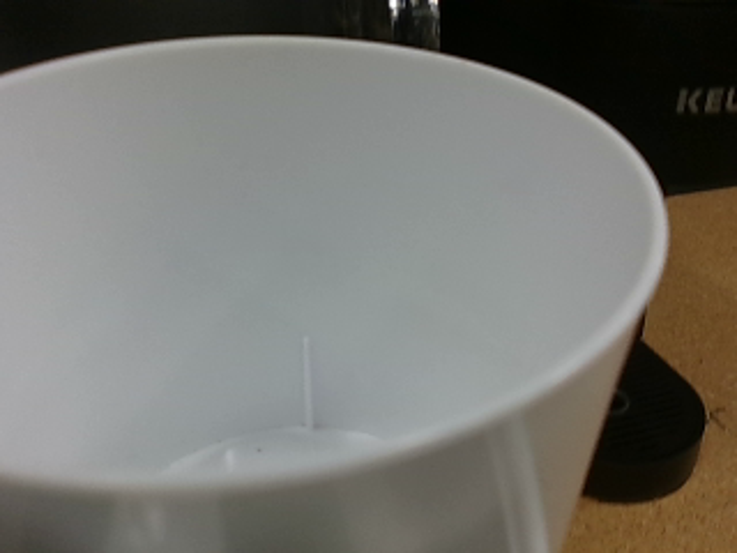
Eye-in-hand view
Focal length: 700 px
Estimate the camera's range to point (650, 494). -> ~16.5 in
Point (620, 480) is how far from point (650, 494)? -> ~0.9 in
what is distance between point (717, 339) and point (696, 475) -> ~6.3 in
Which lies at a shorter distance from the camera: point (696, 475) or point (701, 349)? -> Point (696, 475)
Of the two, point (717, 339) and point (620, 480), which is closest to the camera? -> Point (620, 480)
